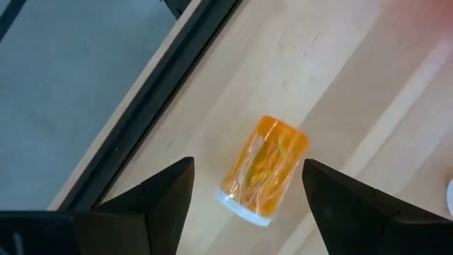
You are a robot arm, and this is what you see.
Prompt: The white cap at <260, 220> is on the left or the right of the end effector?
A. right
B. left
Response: A.

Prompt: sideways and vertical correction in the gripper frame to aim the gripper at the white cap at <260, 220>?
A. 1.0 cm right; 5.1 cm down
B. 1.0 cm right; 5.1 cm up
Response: A.

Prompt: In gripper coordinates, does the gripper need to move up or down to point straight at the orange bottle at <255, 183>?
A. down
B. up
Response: A.

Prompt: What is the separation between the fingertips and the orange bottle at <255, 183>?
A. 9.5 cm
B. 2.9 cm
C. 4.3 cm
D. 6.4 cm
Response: C.

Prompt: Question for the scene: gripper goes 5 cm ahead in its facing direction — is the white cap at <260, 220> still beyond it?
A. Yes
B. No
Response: B.

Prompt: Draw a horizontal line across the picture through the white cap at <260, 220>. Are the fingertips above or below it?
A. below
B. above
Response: B.

